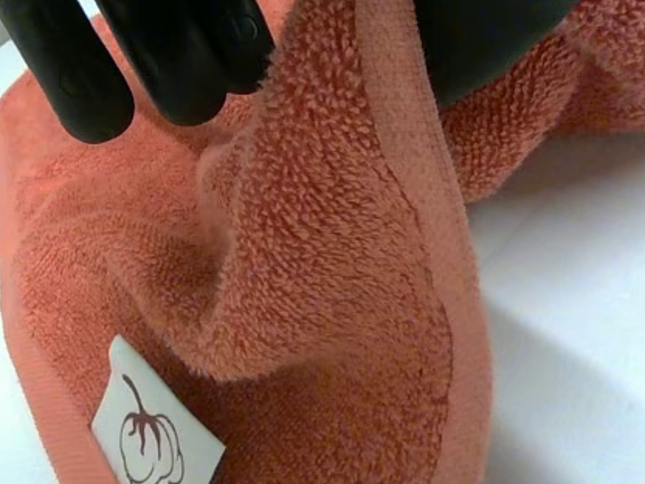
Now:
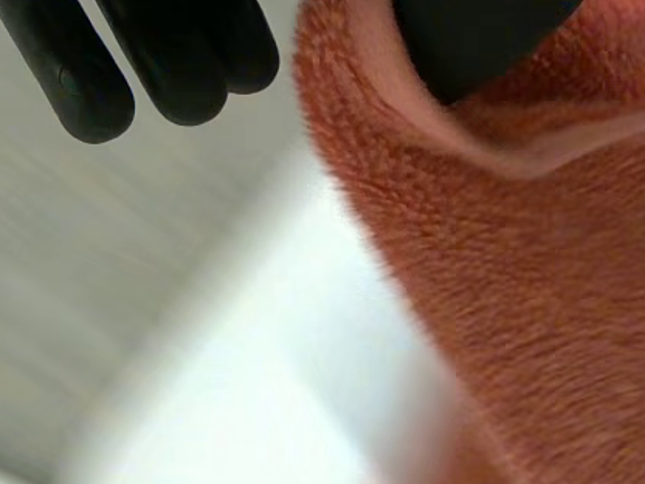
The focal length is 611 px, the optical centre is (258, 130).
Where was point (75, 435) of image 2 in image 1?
out of view
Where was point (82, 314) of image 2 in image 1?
out of view
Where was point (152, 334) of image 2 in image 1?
out of view
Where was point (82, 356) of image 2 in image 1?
out of view
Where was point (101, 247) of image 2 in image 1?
out of view
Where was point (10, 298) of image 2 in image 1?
out of view
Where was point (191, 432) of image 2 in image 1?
out of view
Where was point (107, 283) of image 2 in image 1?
out of view
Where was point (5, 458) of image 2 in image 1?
out of view
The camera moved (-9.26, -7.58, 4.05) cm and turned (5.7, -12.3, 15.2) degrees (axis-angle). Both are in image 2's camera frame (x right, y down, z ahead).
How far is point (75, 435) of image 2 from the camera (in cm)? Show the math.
Match in image 1: out of view, so can't triangulate
Estimated depth ≈ 57.5 cm
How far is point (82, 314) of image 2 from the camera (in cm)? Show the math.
Match in image 1: out of view, so can't triangulate
Estimated depth ≈ 56.7 cm
